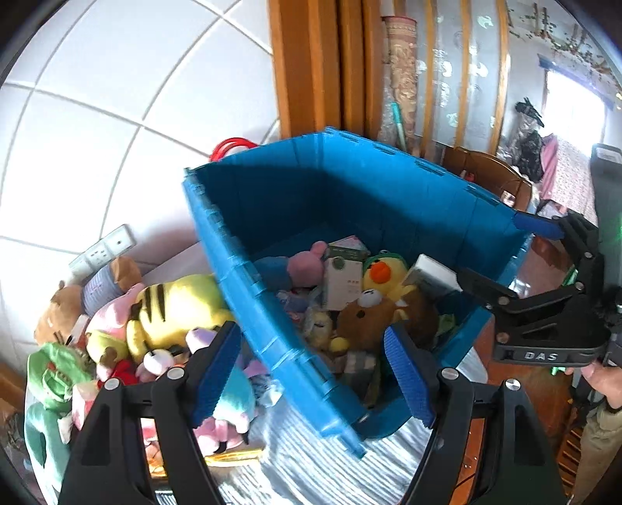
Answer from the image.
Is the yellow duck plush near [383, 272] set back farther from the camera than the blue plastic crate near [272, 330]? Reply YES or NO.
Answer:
YES
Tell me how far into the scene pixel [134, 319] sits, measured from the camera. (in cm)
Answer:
38.4 centimeters.
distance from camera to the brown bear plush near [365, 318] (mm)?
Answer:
Looks like 362 millimeters.
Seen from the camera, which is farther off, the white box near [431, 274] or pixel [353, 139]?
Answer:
Pixel [353, 139] lies farther out.
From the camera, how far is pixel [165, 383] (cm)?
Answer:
Close to 6.5 centimeters.
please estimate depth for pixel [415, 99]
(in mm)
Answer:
912 millimeters from the camera.
